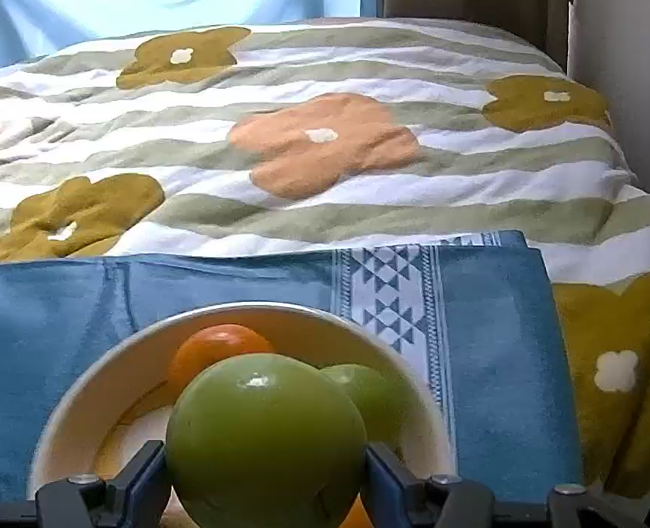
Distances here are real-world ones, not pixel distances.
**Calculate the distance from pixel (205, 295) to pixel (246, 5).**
1.347 metres

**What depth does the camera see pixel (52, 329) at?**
0.354 metres

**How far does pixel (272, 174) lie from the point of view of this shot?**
0.802 metres

